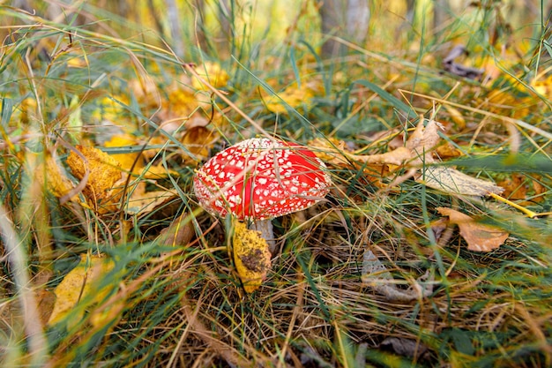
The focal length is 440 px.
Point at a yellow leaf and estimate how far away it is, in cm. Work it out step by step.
Position in the image: (475, 231)
Endpoints: (436, 208), (501, 244)
Apparent span = √((501 − 436)² + (244 − 208)²) = 74 px
Actual span ≈ 4.9 cm
Distance from the camera = focal length × actual span ÷ apparent span = 440 × 4.9 ÷ 74 = 29.1 cm
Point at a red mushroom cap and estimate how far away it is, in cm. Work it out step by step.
Position in the image: (261, 180)
Endpoints: (194, 185), (328, 175)
Apparent span = √((328 − 194)² + (185 − 175)²) = 134 px
Actual span ≈ 10.0 cm
Distance from the camera = focal length × actual span ÷ apparent span = 440 × 10.0 ÷ 134 = 32.8 cm
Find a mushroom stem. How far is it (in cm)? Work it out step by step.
Position in the image: (265, 232)
Endpoints: (257, 220), (275, 251)
Apparent span = √((275 − 257)² + (251 − 220)²) = 36 px
Actual span ≈ 3.0 cm
Distance from the camera = focal length × actual span ÷ apparent span = 440 × 3.0 ÷ 36 = 36.7 cm
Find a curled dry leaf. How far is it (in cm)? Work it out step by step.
Position in the image: (456, 182)
Endpoints: (419, 174), (502, 191)
Apparent span = √((502 − 419)² + (191 − 174)²) = 85 px
Actual span ≈ 6.4 cm
Distance from the camera = focal length × actual span ÷ apparent span = 440 × 6.4 ÷ 85 = 33.1 cm
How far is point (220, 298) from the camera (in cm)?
32.3
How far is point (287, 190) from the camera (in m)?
0.33
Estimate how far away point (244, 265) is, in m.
0.30
